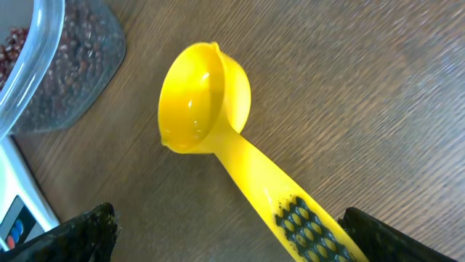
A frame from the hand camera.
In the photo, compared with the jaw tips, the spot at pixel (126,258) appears lower.
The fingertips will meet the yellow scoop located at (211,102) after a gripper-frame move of 12 millimetres left, 27 millimetres up and 66 millimetres forward.
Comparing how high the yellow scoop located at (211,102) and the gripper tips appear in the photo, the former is higher.
